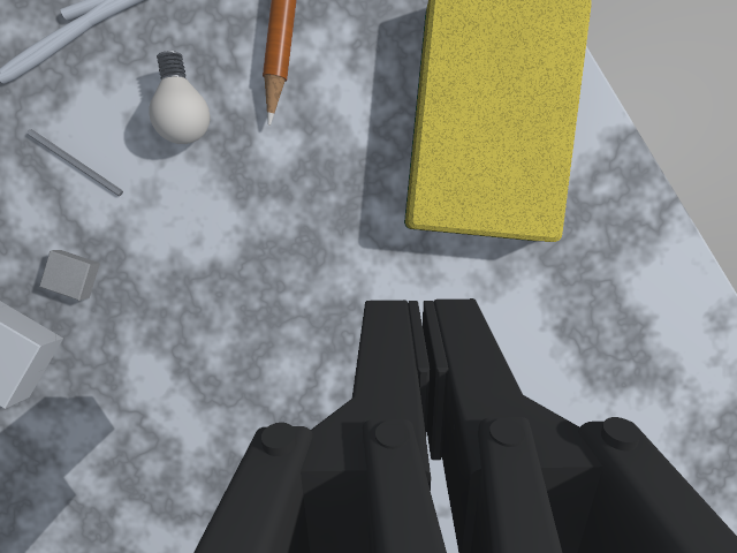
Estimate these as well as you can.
What's the horizontal offset of the sponge at pixel x=496, y=116 from the tool tip in this view in m? -> right by 0.048 m
What's the horizontal offset of the block at pixel x=69, y=274 from the tool tip in this view in m? -> left by 0.159 m
What's the horizontal offset of the bulb at pixel x=177, y=103 from the tool tip in this view in m? -> left by 0.096 m
What's the horizontal offset of the driver bit at pixel x=75, y=163 from the tool tip in this view in m? -> left by 0.157 m
What's the horizontal offset of the surface at x=273, y=210 from the tool tip in this view in m? -> left by 0.059 m
What's the horizontal offset of the surface at x=248, y=76 from the tool tip in this view in m? -> left by 0.071 m
distance from fingertips to the surface at x=308, y=148 in m? -> 0.172 m
